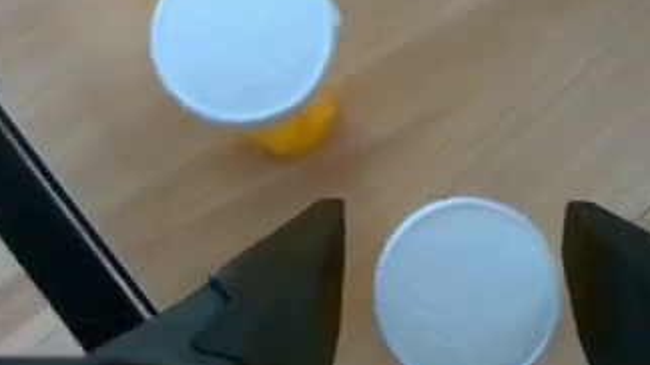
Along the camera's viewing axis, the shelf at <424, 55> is 15.3 centimetres out.
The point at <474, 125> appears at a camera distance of 15.1 centimetres.
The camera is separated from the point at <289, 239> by 8.9 centimetres.
